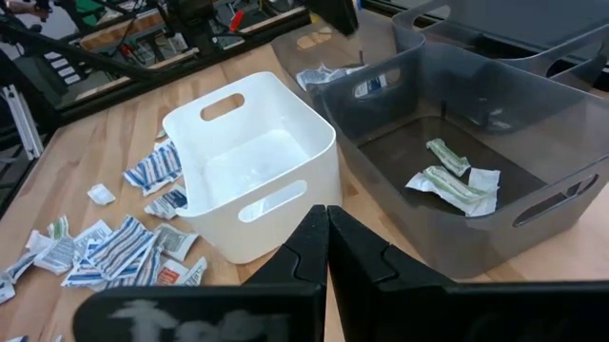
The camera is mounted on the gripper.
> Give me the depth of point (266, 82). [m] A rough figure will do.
About 0.37 meters.
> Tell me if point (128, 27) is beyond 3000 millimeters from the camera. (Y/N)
N.
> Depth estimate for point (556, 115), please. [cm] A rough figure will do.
Its depth is about 22 centimeters.
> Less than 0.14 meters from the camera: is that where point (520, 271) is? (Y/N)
N.
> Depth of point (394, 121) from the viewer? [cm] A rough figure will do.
Roughly 35 centimeters.
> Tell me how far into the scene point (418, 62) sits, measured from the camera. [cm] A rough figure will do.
32 centimeters from the camera.
